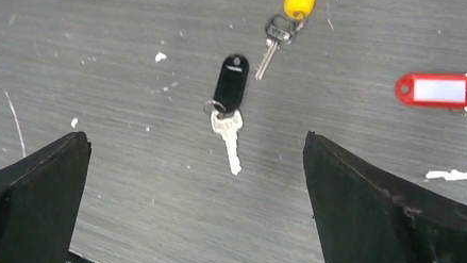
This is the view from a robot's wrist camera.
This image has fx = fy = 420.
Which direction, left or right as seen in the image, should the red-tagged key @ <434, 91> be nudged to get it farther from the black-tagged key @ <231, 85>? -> right
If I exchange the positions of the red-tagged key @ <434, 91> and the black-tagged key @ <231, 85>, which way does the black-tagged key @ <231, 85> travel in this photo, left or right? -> right
